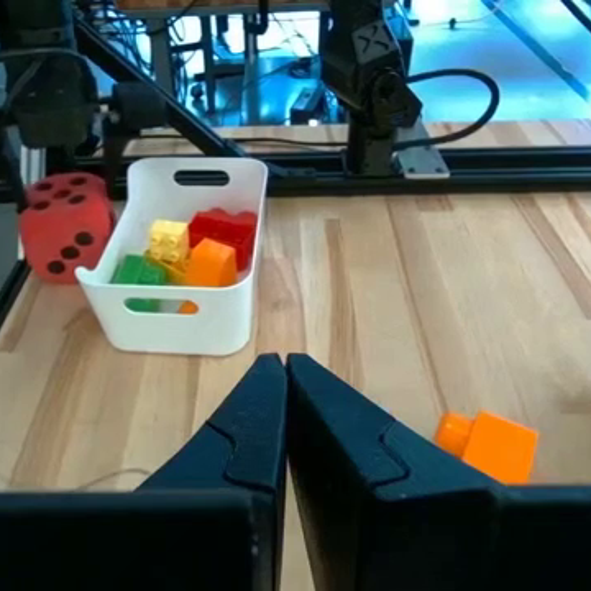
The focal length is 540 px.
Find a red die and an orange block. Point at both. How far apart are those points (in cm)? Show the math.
Red die: pixel (68, 219), depth ≈ 46.5 cm
Orange block: pixel (491, 442), depth ≈ 33.5 cm
Offset in the image plane ≈ 34.7 cm
Depth offset = 46.5 - 33.5 = 13.0 cm
Straight-line distance = sqrt(offset in the image plane^2 + depth offset^2) = sqrt(34.7^2 + 13.0^2) = 37.1 cm
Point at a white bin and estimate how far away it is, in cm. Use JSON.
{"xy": [214, 330], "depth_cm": 41.8}
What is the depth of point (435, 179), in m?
0.59
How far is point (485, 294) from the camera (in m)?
0.48
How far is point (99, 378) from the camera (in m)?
0.43
